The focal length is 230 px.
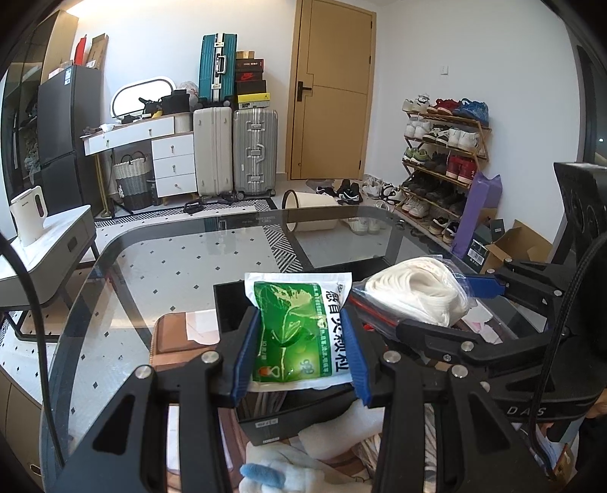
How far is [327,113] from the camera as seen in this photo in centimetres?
209.4

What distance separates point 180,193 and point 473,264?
7.092 ft

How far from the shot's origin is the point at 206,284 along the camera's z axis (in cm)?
29.9

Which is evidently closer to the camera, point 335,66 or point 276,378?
point 276,378

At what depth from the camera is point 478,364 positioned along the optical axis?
0.247ft

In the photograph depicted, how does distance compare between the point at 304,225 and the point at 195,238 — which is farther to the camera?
the point at 304,225

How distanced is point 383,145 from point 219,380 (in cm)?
256.8

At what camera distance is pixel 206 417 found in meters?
0.049

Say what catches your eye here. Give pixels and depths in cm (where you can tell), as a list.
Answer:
- green sachet [294,334]: 11.3 cm
- glass table [182,266]

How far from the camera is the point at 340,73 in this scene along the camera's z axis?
1865 millimetres

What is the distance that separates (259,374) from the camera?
9.9 cm

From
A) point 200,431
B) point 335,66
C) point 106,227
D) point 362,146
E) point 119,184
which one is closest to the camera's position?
point 200,431

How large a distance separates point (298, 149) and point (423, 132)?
128.2cm

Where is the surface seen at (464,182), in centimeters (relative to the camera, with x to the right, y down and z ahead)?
(102.2, -44.1, 116.7)

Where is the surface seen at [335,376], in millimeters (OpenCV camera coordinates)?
(17, 63, 107)

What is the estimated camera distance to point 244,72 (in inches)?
55.65

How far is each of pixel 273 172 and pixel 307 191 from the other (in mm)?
393

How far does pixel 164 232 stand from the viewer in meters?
0.426
